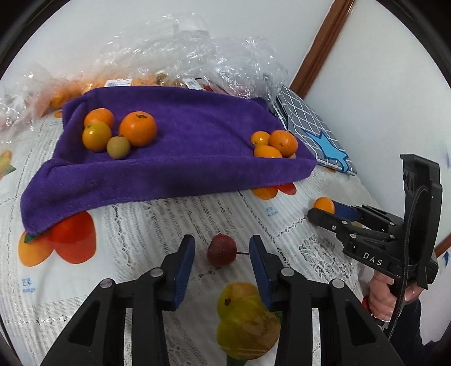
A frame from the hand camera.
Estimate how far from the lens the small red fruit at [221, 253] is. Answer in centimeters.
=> about 11.7 centimeters
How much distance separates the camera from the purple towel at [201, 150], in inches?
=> about 8.1 inches
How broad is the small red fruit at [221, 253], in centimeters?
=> about 2.1 centimeters
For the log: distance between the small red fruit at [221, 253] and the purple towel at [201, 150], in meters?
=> about 0.132 meters
